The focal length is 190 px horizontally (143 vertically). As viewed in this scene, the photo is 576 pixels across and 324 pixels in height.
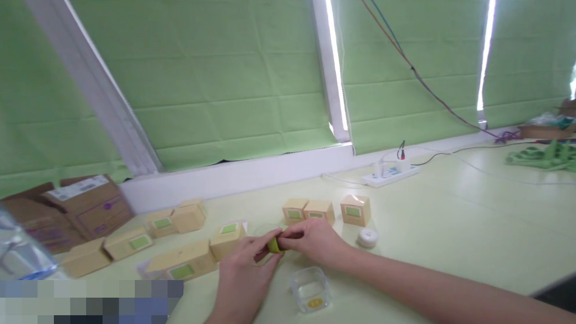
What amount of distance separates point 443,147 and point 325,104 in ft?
1.892

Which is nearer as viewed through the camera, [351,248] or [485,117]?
[351,248]

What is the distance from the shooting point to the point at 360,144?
0.760m

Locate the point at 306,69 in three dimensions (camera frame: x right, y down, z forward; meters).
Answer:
(0.077, -0.484, 0.743)

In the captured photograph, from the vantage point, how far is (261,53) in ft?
2.314

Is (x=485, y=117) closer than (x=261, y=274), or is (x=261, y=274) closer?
(x=261, y=274)

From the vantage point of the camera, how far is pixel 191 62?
0.696 m

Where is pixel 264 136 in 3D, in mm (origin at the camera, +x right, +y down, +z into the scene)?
(-95, -142, 824)

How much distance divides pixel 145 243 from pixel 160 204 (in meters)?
0.293

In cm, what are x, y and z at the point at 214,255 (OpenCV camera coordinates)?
(-13.4, 23.2, 38.2)

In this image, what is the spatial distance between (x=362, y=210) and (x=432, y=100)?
793 mm

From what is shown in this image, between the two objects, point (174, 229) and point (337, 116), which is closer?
point (174, 229)

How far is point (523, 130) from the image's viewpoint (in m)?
0.852

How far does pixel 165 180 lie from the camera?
0.772 meters

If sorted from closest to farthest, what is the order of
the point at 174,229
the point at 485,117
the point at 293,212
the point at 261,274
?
the point at 261,274 < the point at 293,212 < the point at 174,229 < the point at 485,117

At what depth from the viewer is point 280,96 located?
77.3 centimetres

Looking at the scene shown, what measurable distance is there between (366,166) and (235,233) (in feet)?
1.996

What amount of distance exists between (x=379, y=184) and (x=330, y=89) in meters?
0.540

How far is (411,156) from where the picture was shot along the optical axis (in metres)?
0.626

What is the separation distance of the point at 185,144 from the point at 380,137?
0.801 meters

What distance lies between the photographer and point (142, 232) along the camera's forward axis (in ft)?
1.622

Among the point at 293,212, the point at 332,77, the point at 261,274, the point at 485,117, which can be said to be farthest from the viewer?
the point at 485,117

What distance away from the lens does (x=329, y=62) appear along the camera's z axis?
73.2 cm
